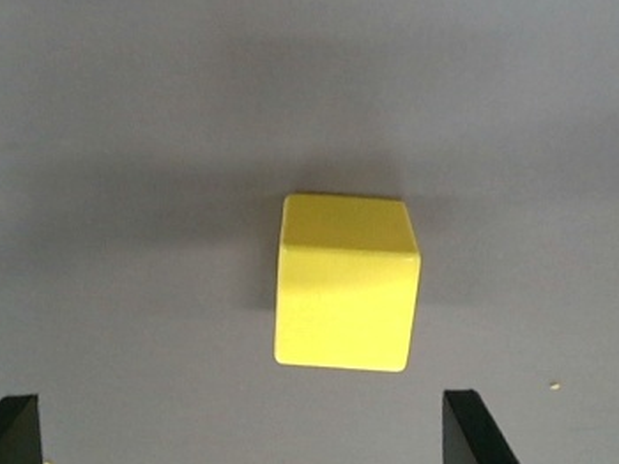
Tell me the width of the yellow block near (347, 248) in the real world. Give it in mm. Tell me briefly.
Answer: The physical width of the yellow block near (347, 248) comes out to 48 mm.
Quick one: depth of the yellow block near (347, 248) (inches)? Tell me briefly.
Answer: The range from the camera to the yellow block near (347, 248) is 9.5 in.
